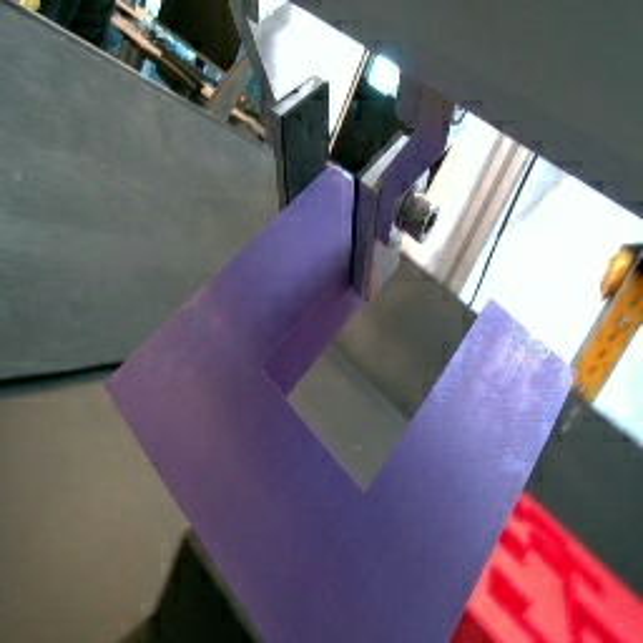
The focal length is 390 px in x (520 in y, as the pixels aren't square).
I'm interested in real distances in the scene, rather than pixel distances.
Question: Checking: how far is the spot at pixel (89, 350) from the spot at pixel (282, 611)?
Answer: 22.9 centimeters

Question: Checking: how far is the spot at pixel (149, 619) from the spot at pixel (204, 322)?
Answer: 11.7 centimeters

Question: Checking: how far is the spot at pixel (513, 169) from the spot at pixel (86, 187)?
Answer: 53.7 centimeters

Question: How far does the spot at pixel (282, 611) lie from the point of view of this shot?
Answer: 12.6 centimeters

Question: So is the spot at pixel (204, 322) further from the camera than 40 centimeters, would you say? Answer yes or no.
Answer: No

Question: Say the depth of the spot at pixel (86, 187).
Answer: 30.5 centimeters

